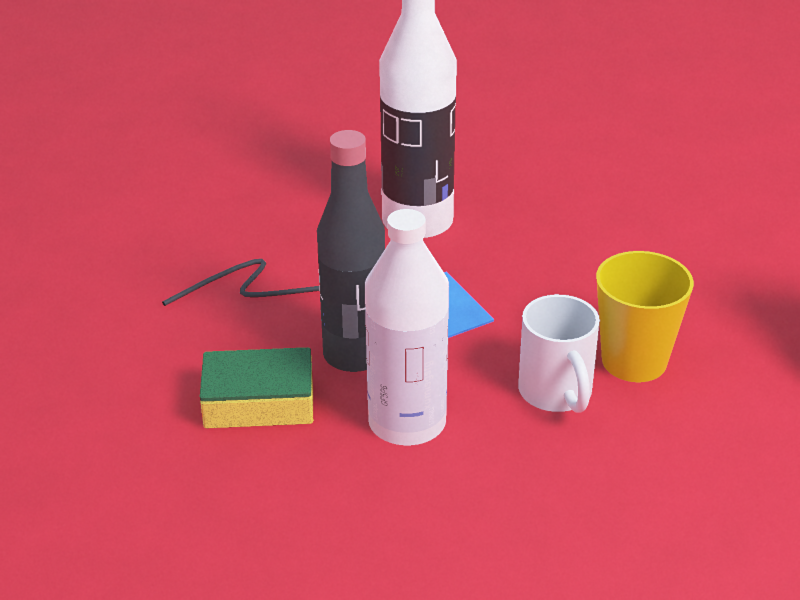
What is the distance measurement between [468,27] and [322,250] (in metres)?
0.714

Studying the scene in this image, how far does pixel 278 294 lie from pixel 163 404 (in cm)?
18.3

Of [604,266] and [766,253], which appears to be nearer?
[604,266]

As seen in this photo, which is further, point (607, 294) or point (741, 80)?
point (741, 80)

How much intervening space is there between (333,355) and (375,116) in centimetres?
46.1

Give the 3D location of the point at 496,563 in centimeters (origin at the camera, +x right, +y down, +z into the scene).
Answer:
(7.6, 20.8, 109.0)

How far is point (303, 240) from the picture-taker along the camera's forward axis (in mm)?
1441

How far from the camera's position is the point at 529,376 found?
1221mm

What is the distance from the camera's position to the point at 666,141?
1.594 meters

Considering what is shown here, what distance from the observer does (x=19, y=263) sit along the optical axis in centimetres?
141.2

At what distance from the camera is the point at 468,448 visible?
3.914ft

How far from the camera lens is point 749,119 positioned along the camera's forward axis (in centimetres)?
163.2

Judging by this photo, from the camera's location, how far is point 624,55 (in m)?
1.761

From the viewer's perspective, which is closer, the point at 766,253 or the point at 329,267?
the point at 329,267

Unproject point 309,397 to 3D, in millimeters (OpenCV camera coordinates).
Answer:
(-79, 85, 1199)

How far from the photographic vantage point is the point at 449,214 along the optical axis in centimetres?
144.9

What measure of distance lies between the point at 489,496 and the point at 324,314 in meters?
0.232

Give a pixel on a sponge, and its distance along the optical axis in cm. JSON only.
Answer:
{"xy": [256, 387], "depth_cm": 120.0}
